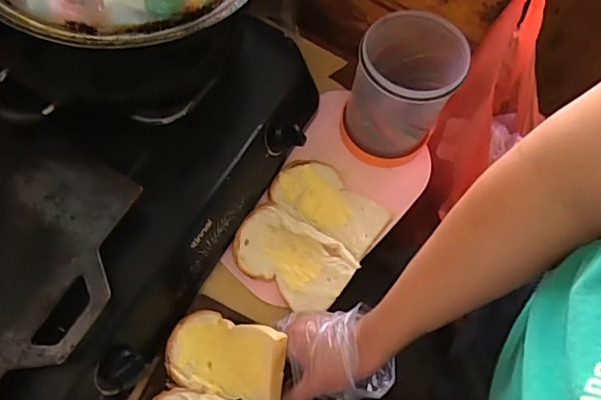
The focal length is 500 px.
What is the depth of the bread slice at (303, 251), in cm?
64.2
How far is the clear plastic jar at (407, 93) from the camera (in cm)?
65.6
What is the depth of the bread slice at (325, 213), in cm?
67.6
